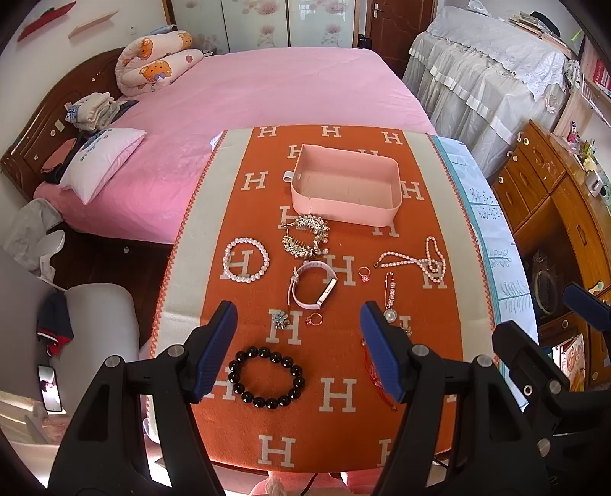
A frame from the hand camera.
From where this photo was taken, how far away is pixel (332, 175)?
Roughly 48.9 centimeters.

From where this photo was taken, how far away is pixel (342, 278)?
Roughly 37.1 centimeters.

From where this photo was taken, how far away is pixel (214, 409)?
Roughly 26.3 centimeters.

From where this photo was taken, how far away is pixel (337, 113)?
Roughly 89.4 centimeters.

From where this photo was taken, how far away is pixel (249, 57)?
Roughly 152.8 centimeters.

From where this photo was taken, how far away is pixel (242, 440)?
Roughly 23.8 centimeters.

